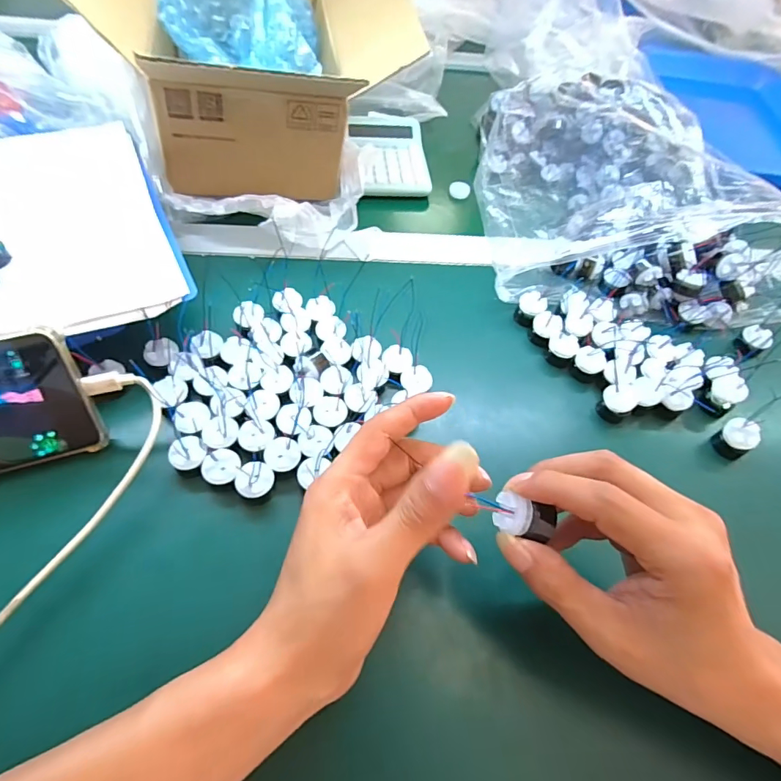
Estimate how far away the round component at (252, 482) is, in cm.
27.2
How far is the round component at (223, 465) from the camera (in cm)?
27.4
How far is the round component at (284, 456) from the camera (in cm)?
28.2
